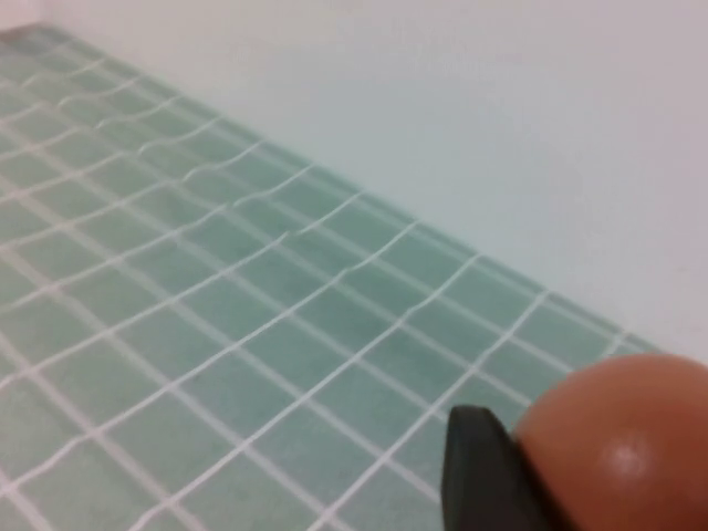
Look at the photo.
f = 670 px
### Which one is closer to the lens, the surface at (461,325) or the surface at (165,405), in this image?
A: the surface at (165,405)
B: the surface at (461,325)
A: the surface at (165,405)

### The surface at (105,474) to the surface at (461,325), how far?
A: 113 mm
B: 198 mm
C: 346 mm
B: 198 mm

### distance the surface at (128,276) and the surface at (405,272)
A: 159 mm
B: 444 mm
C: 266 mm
A: 159 mm

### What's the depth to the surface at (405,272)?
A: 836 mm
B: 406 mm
B: 406 mm

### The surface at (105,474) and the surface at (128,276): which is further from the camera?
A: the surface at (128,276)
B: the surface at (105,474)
A: the surface at (128,276)

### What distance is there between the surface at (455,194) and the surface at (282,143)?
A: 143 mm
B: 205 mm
A: 143 mm

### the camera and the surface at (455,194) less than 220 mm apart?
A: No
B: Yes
A: No

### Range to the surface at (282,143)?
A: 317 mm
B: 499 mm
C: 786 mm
B: 499 mm

